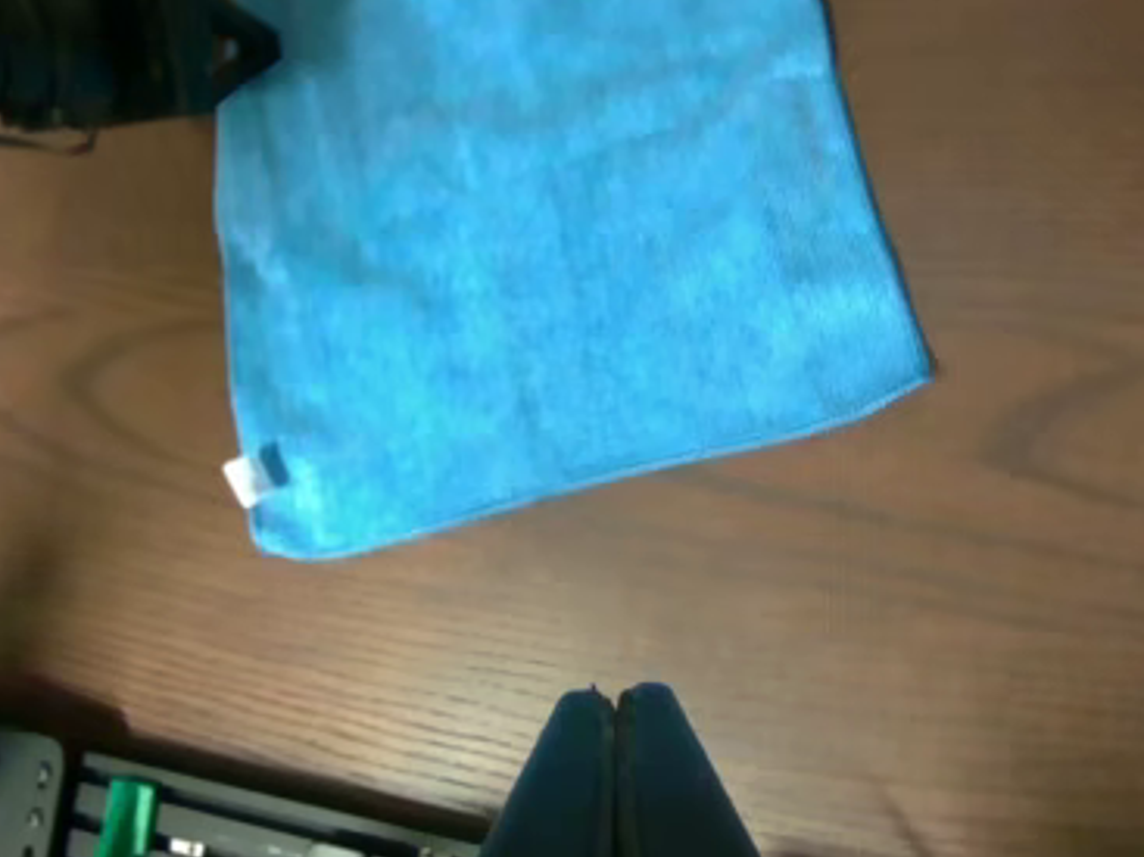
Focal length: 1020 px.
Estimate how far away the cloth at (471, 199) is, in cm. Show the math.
Real span ~ 30.0 cm
Edges: (226, 265), (844, 100)
Apparent span = sqrt((844 - 226)**2 + (265 - 100)**2) = 640 px
Distance from the camera = focal length * real span / apparent span = 1020 * 30.0 / 640 = 47.8 cm
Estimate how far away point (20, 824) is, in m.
0.443
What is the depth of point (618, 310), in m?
0.432
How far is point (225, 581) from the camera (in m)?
0.468
